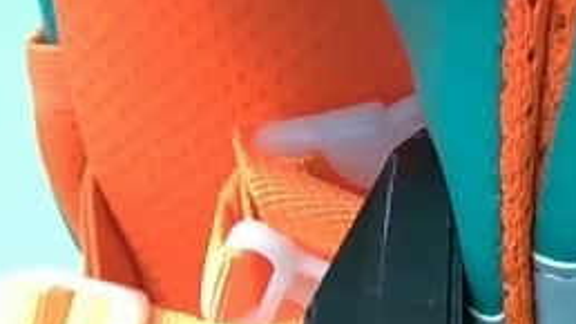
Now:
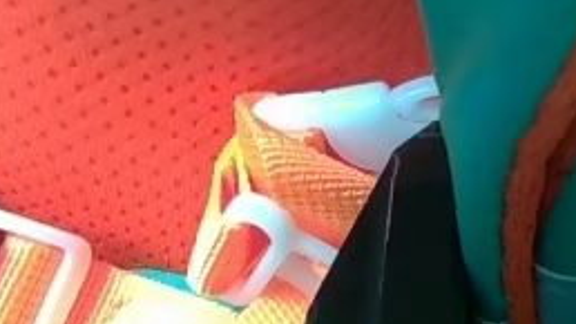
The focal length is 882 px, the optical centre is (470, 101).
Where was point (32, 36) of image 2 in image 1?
out of view
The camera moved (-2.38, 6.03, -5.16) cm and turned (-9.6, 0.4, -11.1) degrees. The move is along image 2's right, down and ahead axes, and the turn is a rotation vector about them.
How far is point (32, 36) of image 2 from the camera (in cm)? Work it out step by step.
Same point in image 1: out of view, so can't triangulate
Depth ≈ 13.0 cm
